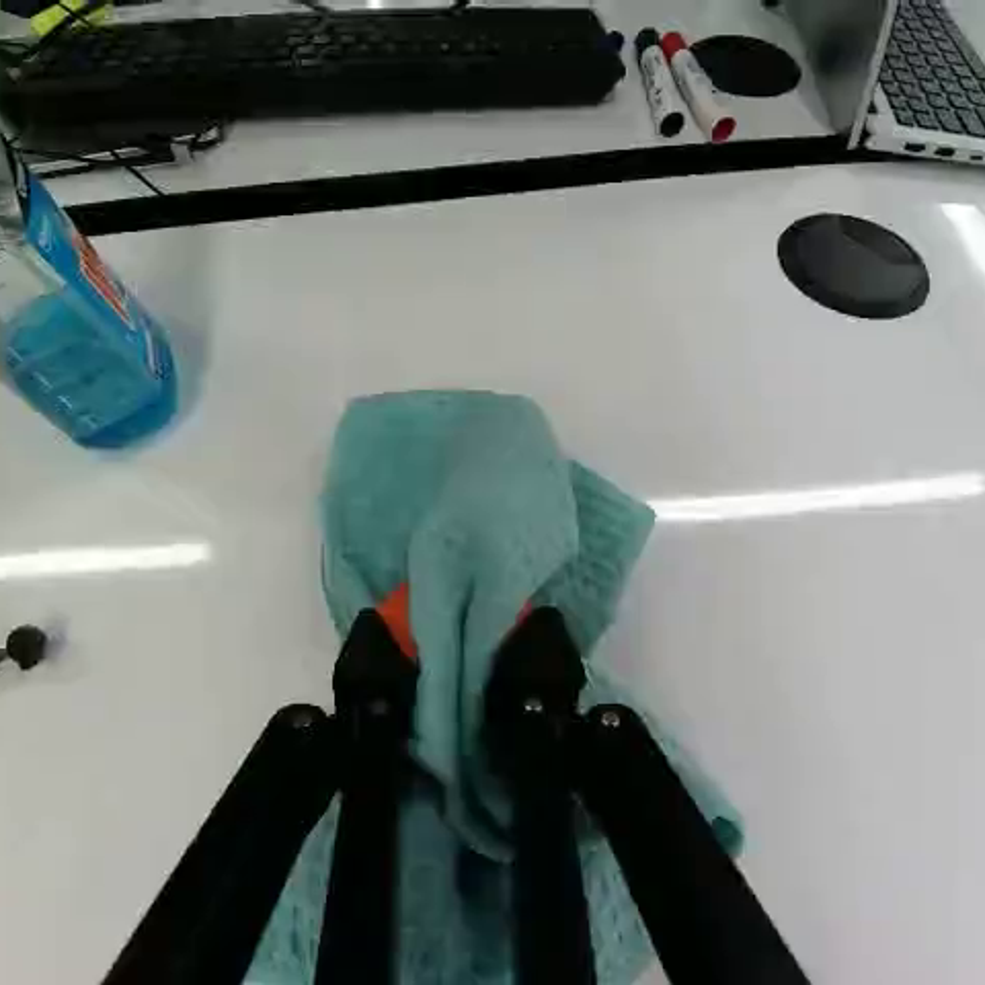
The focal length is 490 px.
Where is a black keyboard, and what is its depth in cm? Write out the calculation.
Location: (126, 76)
Endpoints: (15, 84), (617, 47)
Apparent size = √((617 - 15)² + (84 - 47)²) = 603 px
True size ≈ 43.2 cm
Distance from the camera = focal length · true size / apparent size = 490 · 43.2 / 603 = 35.1 cm
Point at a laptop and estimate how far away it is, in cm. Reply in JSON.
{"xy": [940, 81], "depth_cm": 35.0}
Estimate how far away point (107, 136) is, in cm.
34.4
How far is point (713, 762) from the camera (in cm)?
19.4
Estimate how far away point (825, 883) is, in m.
0.176
